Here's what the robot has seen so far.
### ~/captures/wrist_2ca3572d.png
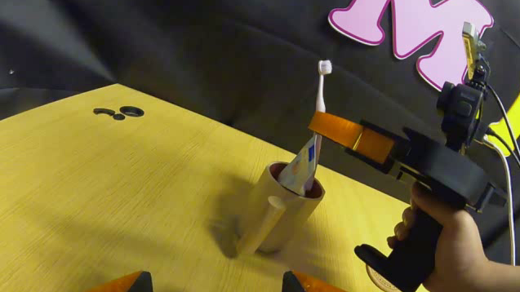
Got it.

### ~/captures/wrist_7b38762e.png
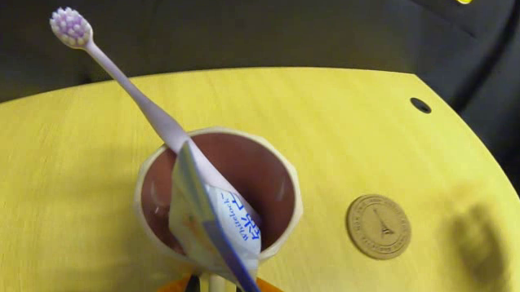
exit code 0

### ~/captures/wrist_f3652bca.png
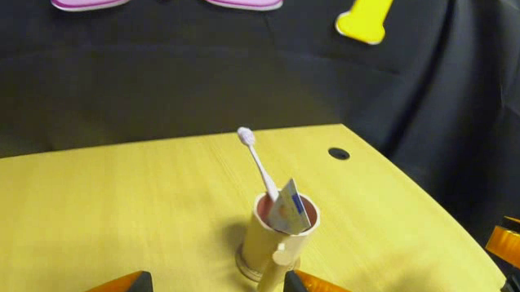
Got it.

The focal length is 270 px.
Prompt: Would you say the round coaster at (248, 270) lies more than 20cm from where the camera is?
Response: Yep

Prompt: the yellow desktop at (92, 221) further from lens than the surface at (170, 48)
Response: Nope

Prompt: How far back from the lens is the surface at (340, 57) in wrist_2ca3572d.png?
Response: About 47.4cm.

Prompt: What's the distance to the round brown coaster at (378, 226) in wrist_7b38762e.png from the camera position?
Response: Depth: 26.4cm.

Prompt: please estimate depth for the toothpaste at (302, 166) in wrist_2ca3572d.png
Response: Looks like 25.4cm.

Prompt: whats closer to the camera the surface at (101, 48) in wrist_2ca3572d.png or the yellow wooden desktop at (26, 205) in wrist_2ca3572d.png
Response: Should be the yellow wooden desktop at (26, 205) in wrist_2ca3572d.png.

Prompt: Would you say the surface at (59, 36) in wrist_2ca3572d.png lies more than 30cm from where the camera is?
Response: Yep

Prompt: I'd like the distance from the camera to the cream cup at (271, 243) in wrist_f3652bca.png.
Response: Roughly 25.9cm.

